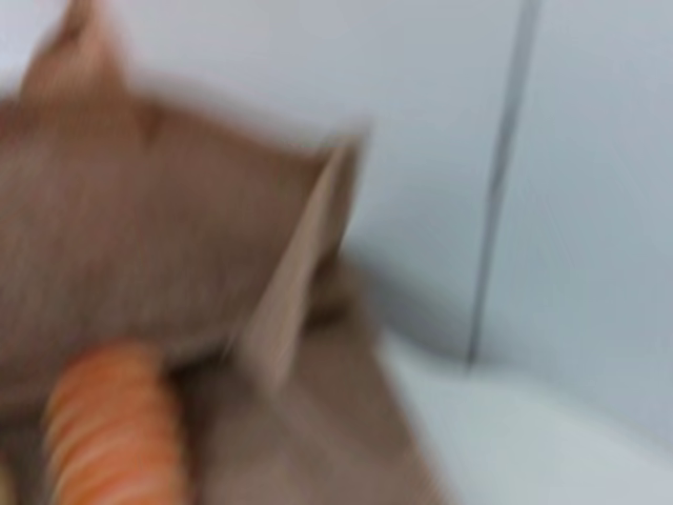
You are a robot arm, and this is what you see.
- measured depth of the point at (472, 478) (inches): 13.7
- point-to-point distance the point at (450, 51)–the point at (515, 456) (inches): 8.9
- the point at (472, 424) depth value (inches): 14.8
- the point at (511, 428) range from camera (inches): 14.7
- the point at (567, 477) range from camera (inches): 13.6
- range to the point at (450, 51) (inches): 13.8
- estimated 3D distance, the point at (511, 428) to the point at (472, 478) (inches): 1.7
